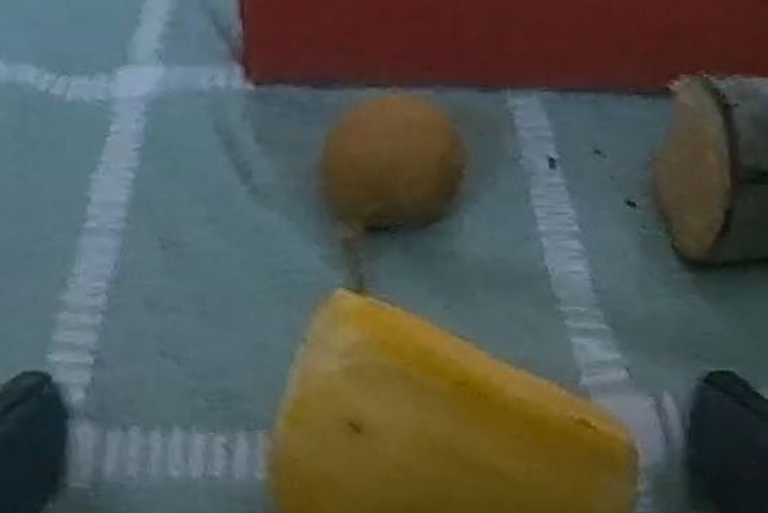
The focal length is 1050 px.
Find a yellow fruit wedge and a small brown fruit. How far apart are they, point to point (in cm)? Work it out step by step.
Yellow fruit wedge: at (431, 470), depth ≈ 13.1 cm
Small brown fruit: at (392, 158), depth ≈ 19.5 cm
Offset across the image ≈ 3.9 cm
Depth offset = 19.5 - 13.1 = 6.4 cm
Straight-line distance = √(offset across the image² + depth offset²) = √(3.9² + 6.4²) = 7.5 cm
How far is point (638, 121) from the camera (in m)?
0.234
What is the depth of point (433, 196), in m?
0.198
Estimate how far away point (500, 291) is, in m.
0.191
